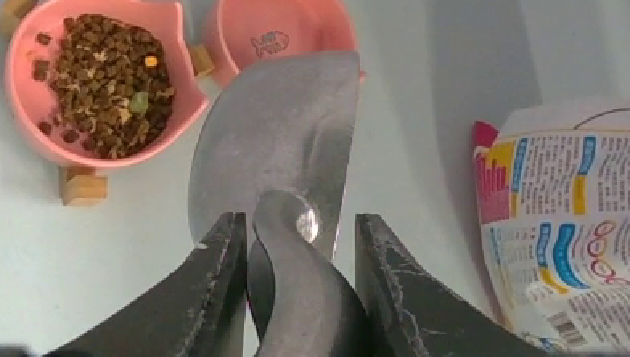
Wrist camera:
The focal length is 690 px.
Operator: Quick one: depth of the spot at pixel column 32, row 216, in cm? Return JSON.
Robot: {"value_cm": 47.7}
Operator: Quick one: depth of the spot at pixel column 145, row 258, in cm? Return JSON.
Robot: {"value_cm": 51.3}
Operator: Quick one: depth of the spot at pixel column 502, row 69, in cm? Return JSON.
Robot: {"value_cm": 76.1}
Operator: Quick one: depth of the spot at pixel column 44, row 266, in cm? Return JSON.
Robot: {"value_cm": 47.5}
